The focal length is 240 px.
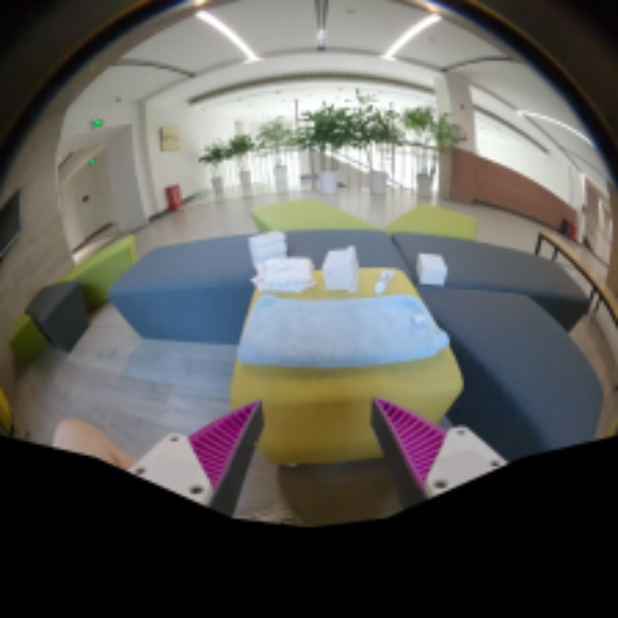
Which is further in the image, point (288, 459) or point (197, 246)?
point (197, 246)

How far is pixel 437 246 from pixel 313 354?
2.662 feet

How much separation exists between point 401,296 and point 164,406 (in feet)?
3.028

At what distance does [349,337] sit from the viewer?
0.421 meters

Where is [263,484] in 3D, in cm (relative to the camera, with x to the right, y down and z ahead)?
(-13.0, 49.8, 53.8)

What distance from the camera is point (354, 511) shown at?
17.80 inches

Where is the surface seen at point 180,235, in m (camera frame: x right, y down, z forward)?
(-1.718, -0.969, 2.793)

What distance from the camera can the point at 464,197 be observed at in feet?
11.869

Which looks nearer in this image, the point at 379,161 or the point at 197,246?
the point at 197,246

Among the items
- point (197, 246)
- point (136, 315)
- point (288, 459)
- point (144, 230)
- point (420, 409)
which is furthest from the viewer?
point (144, 230)

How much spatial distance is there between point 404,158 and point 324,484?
5.257 metres

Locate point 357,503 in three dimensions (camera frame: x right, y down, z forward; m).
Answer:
(0.128, 0.522, 0.472)

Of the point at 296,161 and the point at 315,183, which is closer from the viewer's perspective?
the point at 315,183

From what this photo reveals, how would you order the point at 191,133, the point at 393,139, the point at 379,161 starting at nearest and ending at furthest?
1. the point at 393,139
2. the point at 379,161
3. the point at 191,133

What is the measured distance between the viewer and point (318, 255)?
867 mm

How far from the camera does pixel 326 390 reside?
0.371 meters

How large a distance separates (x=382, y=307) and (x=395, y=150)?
4.924 m

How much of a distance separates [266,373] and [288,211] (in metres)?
1.264

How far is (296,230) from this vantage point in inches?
43.56

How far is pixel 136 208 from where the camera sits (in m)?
3.658

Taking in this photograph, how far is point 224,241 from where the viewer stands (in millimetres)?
1084

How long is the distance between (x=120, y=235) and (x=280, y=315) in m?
5.322

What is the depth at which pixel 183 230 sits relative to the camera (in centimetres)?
298.7
